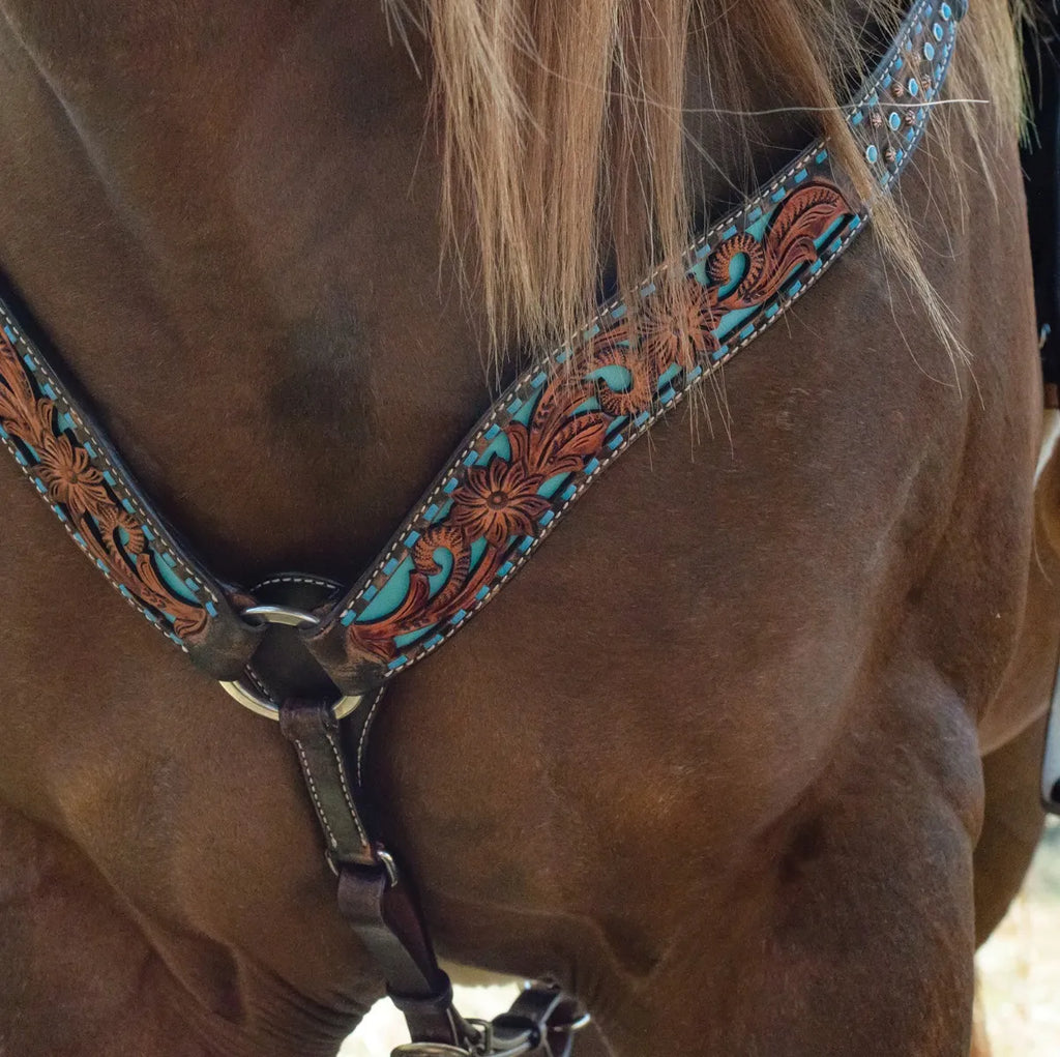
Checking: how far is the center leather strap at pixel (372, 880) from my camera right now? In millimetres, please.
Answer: 1067 millimeters
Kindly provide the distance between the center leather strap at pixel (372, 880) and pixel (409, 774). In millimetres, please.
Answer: 56 millimeters
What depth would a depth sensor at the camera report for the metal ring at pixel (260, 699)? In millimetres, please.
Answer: 1049 millimeters
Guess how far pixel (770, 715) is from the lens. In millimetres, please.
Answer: 1038 millimeters
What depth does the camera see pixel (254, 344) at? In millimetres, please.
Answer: 1009 millimeters
